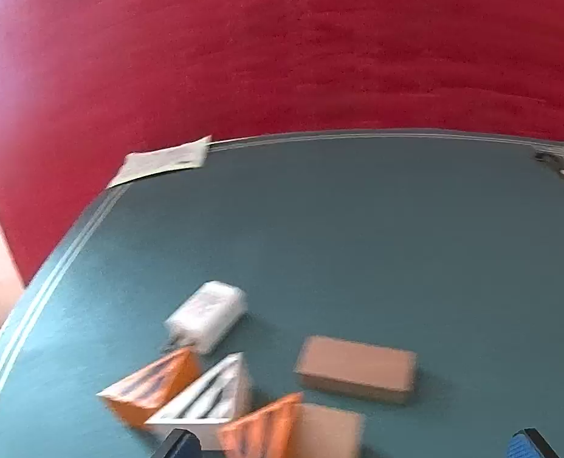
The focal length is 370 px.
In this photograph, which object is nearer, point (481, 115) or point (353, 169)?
point (353, 169)

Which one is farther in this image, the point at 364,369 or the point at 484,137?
the point at 484,137

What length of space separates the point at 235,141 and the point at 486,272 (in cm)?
43.9

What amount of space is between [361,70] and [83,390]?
545 millimetres

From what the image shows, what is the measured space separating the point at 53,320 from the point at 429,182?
1.304 feet

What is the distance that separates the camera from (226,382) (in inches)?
6.53

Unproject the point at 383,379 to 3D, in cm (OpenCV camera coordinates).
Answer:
(5.0, 7.5, 17.2)

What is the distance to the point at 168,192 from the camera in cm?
45.2

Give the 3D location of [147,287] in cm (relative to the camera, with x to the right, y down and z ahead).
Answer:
(-11.0, 4.2, 29.2)

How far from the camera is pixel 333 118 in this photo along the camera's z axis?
0.583 meters

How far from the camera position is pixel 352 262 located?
0.925 ft

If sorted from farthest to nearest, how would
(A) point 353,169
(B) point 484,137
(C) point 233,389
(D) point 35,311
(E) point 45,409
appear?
1. (B) point 484,137
2. (A) point 353,169
3. (D) point 35,311
4. (E) point 45,409
5. (C) point 233,389

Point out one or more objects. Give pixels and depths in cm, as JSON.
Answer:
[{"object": "white box", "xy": [206, 315], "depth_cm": 22.1}, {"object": "white wedge", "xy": [209, 400], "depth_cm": 15.8}]

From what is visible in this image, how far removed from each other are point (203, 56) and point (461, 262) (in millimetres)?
499

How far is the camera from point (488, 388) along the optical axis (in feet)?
0.549

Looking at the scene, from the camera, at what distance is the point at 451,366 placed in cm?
18.5

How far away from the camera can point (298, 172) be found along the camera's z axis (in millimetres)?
442

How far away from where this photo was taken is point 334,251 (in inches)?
11.69
